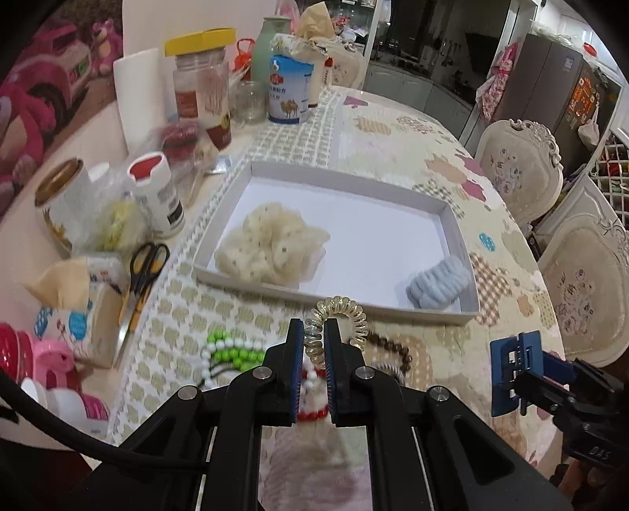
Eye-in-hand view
Which is nearer in depth, the point at <213, 375> or the point at <273, 249>? Answer in a sentence.
Answer: Between the point at <213, 375> and the point at <273, 249>, the one closer to the camera is the point at <213, 375>.
Out of the point at <372, 280> and the point at <290, 281>, which is closer in? Answer in a sentence.
Answer: From the camera's viewpoint, the closer of the point at <372, 280> and the point at <290, 281> is the point at <290, 281>.
Range to the point at <271, 419>? Roughly is fine. Answer in a sentence.
Answer: Measured from the camera, the point at <271, 419> is 6 cm away.
